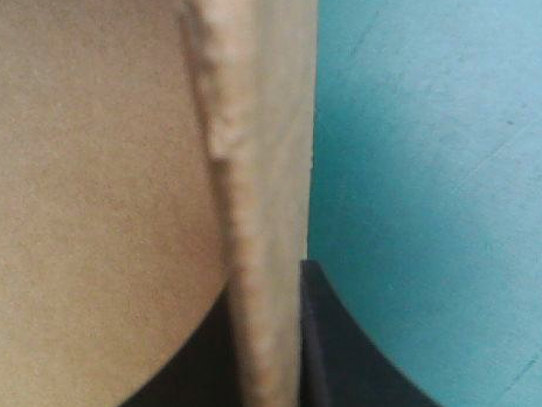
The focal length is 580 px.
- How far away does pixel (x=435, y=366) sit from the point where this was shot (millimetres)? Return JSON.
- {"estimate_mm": 269}
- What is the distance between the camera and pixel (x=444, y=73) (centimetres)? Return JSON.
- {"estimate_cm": 24.9}
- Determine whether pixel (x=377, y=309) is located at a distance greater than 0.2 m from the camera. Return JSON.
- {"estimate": true}
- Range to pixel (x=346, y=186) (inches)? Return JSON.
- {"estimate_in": 10.6}
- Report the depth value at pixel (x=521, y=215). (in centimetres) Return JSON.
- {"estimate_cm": 25.1}
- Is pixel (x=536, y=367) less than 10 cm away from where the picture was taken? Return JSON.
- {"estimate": false}
